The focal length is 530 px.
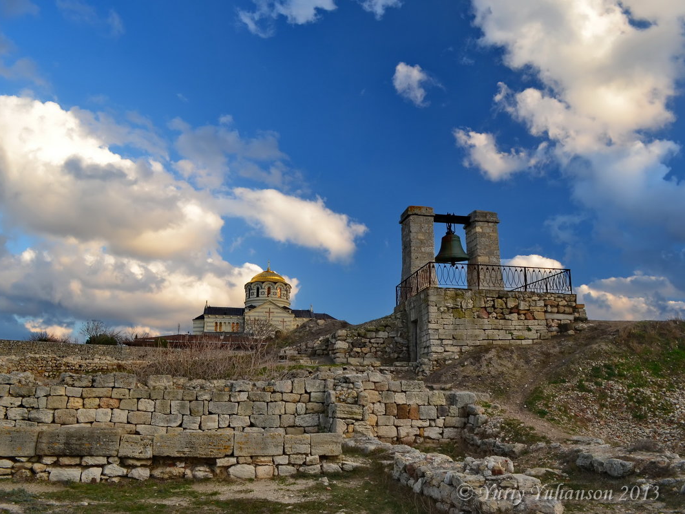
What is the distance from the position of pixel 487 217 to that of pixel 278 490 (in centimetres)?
1494

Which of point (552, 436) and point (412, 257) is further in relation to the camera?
point (412, 257)

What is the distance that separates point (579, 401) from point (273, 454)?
8.52m

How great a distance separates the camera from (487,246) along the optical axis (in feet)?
66.2

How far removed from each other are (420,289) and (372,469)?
428 inches

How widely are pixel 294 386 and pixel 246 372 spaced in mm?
3551

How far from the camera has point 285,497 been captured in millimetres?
7573

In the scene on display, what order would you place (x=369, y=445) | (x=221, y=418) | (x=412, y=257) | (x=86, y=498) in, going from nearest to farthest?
(x=86, y=498) → (x=369, y=445) → (x=221, y=418) → (x=412, y=257)

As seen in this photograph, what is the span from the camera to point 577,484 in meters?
7.38

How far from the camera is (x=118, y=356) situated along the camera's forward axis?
26.4 metres

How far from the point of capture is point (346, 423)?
11942 millimetres

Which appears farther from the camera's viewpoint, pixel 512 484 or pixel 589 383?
pixel 589 383

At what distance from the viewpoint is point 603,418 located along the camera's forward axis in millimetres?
12858

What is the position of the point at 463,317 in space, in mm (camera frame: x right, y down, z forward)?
(4097, 2043, 18147)

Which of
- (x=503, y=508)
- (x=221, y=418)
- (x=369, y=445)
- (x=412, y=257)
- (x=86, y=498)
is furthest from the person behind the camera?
(x=412, y=257)

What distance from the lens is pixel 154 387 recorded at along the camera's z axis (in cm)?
1264

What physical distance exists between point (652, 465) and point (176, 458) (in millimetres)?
6847

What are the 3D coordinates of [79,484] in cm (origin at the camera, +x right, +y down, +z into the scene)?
(-395, 342, 790)

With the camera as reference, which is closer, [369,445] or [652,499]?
[652,499]

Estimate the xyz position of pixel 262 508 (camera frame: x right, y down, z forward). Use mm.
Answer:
(-1051, 3309, 6977)

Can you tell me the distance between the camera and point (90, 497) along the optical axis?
289 inches

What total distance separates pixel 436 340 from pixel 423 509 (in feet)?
36.9

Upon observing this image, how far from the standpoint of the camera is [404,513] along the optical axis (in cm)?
684
